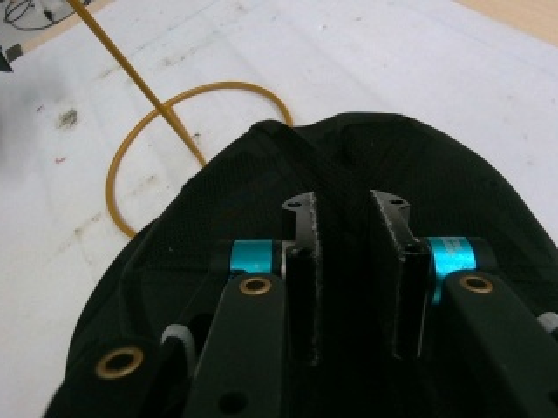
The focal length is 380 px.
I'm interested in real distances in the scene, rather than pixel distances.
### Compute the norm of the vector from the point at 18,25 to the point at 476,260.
They're about 2402 mm apart.

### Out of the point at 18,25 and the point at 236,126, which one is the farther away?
Probably the point at 18,25.

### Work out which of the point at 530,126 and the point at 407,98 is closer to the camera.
The point at 530,126 is the nearer one.

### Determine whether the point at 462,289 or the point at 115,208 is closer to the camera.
The point at 462,289, it seems.

